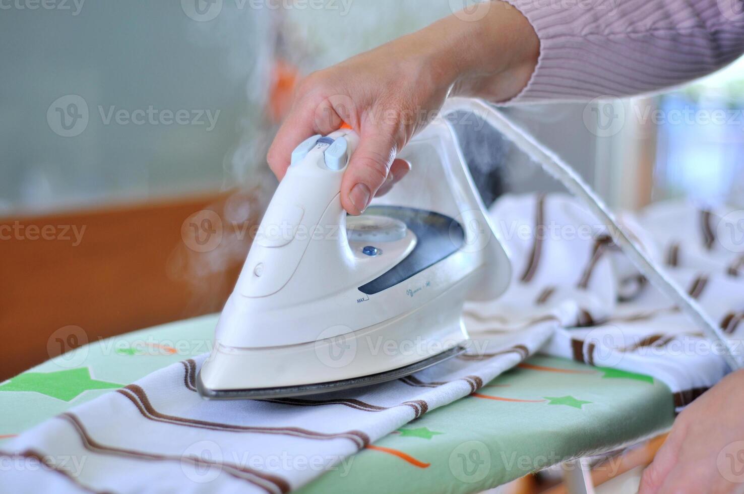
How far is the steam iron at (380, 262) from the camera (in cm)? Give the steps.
Edge pixels: (235, 284), (510, 282)
Real size across the view ≈ 14.5 cm
Size in the image = √((510 − 235)² + (284 − 282)²) = 275 px
Focal length ≈ 1630 px
Distance from the camera = focal length × real size ÷ size in the image = 1630 × 14.5 ÷ 275 = 85.9 cm
